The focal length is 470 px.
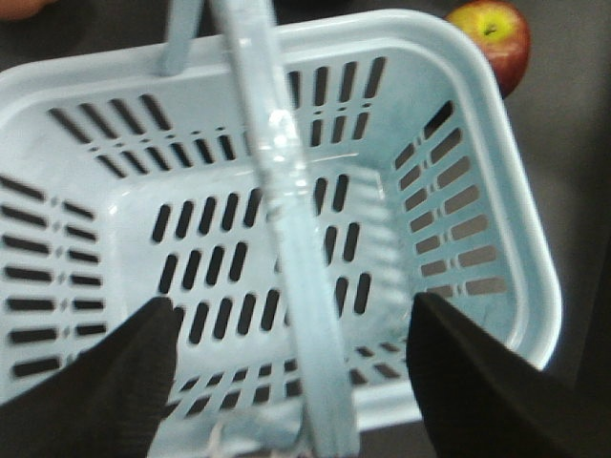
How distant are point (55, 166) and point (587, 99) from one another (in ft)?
1.366

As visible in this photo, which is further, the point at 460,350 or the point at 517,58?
the point at 517,58

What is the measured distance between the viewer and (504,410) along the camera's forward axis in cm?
7.1

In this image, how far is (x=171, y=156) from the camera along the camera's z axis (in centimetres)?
32.3

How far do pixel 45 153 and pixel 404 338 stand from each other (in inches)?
10.31

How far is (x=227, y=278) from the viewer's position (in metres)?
0.362

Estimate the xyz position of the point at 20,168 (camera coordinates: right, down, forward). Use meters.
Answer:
(-0.143, -0.023, 0.253)

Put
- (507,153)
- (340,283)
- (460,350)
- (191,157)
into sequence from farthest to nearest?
(340,283) → (191,157) → (507,153) → (460,350)

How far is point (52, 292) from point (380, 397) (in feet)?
0.632

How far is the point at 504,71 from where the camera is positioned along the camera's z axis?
333 mm

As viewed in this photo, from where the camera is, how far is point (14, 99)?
245mm

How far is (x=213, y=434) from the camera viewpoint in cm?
20.9

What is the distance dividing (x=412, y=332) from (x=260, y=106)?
0.072m

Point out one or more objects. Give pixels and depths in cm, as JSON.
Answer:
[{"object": "raised handle", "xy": [278, 191], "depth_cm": 13.0}]

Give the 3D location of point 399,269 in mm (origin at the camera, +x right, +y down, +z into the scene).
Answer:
(82, 44, 360)

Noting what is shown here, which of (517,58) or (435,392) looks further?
(517,58)

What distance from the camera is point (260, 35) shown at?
5.35 inches

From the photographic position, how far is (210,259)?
1.200 feet
